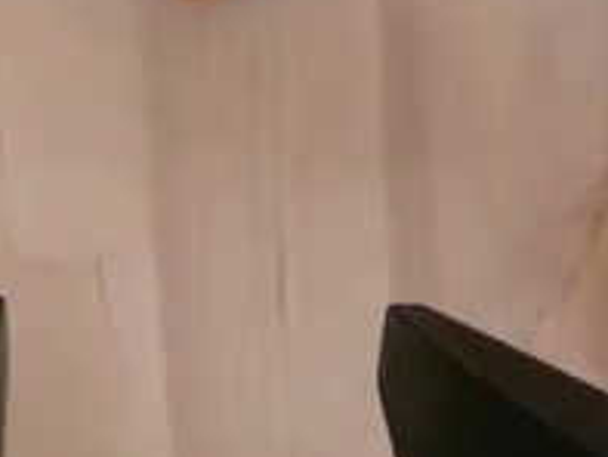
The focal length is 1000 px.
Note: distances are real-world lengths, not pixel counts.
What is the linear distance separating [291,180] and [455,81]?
0.036 m

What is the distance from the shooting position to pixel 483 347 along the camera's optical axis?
10.0 cm

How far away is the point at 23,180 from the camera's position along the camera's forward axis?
0.202 meters

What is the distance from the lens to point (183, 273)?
0.679ft

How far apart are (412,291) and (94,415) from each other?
2.88 inches

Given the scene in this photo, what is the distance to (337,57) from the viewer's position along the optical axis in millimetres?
195

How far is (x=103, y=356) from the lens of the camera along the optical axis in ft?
0.700

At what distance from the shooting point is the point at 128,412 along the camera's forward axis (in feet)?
0.715

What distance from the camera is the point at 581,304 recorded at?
208 millimetres

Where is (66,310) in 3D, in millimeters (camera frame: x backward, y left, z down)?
(-210, 51, 18)

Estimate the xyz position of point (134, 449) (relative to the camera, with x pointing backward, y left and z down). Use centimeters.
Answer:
(-22.1, 3.8, 4.9)

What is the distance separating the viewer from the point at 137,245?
20.6 centimetres

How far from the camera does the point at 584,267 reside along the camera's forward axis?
206 mm

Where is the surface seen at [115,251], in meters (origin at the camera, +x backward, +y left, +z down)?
(-0.206, 0.040, 0.005)
